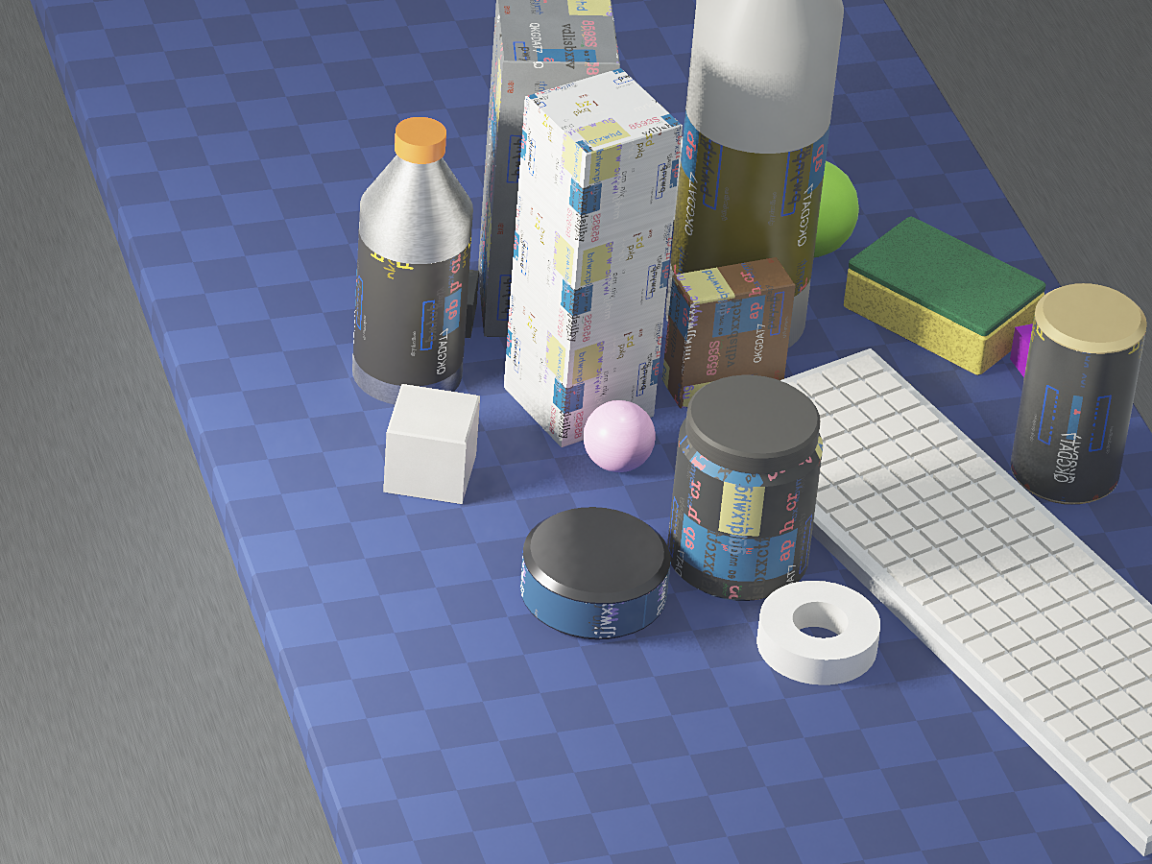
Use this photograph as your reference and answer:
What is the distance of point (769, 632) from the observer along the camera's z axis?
259.9 cm

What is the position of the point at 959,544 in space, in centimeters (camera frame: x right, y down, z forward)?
(22.4, 6.6, 267.5)

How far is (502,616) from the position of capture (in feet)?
8.606

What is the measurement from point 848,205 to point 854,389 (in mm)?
156

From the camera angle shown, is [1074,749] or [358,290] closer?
[1074,749]

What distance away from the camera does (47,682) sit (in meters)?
3.665

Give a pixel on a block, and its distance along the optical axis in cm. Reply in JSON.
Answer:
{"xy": [431, 444], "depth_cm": 267.5}

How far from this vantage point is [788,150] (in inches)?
107.75

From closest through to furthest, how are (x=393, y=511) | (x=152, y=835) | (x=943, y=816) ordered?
(x=943, y=816) < (x=393, y=511) < (x=152, y=835)

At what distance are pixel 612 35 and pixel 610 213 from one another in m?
0.136

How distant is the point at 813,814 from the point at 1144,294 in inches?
68.86

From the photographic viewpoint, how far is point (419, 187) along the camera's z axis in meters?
2.689

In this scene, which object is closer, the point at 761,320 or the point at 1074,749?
the point at 1074,749

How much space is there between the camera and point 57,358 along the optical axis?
3.997 m

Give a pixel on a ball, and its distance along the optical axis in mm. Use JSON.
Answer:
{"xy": [619, 436], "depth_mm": 2705}

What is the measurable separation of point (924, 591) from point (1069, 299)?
0.659 feet

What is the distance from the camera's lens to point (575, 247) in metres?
2.659

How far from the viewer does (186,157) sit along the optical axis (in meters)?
2.959

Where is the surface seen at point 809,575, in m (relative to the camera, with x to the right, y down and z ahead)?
(0.137, 0.084, 2.671)
